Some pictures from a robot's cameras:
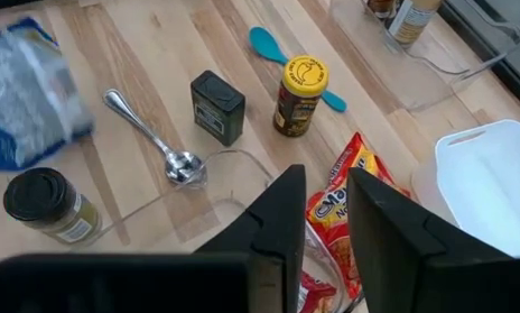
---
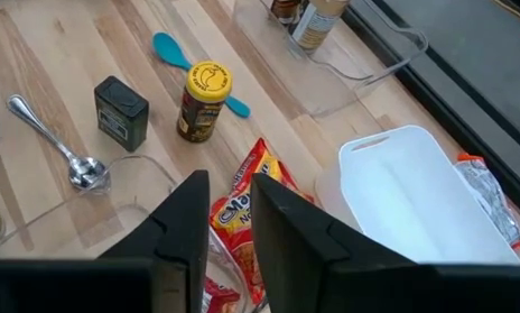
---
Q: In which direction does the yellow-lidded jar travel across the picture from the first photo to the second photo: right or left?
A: Left.
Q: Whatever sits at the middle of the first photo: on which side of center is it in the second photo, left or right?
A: Left.
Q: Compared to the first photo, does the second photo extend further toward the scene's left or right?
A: Right.
